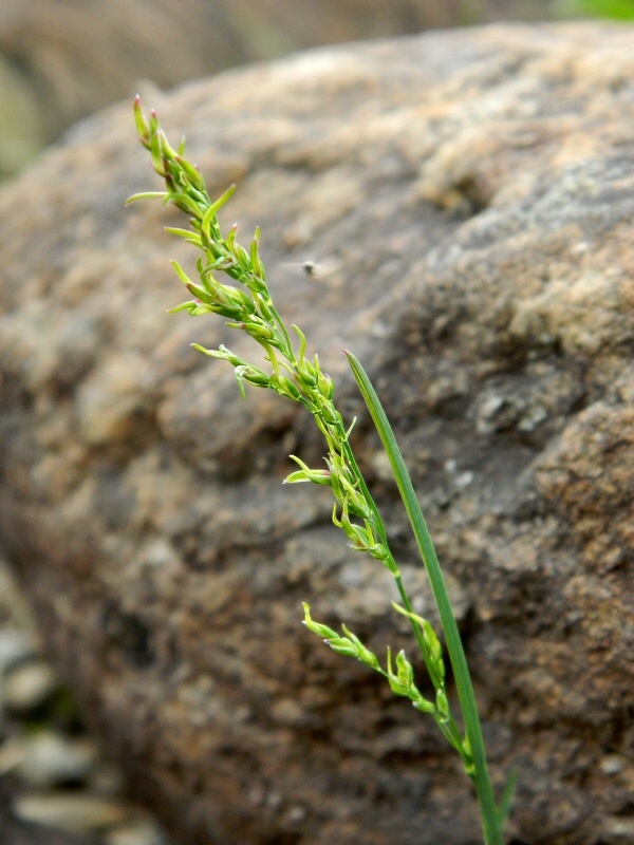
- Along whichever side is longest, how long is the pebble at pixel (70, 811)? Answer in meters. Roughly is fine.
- 0.03 m
